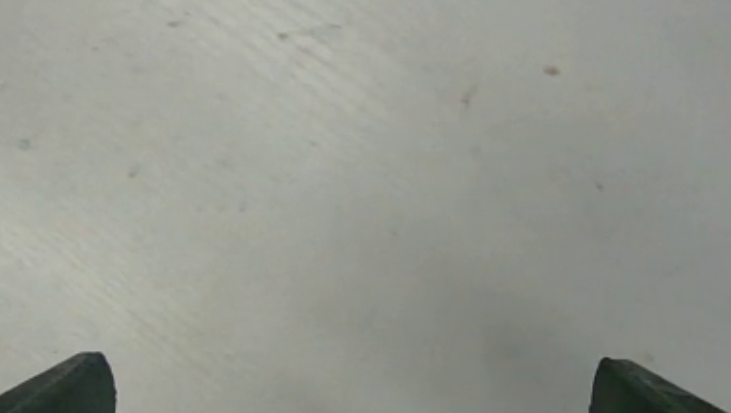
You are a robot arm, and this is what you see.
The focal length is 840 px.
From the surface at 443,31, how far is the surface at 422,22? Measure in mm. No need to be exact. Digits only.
8

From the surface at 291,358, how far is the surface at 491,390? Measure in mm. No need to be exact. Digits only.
72

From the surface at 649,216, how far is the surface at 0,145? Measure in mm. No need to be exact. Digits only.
226

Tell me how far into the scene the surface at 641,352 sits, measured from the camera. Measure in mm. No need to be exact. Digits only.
294

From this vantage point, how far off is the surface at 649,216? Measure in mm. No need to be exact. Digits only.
293

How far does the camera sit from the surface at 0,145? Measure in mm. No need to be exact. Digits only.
288

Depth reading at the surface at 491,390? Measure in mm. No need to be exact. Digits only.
294

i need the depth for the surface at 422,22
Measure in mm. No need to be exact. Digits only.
289

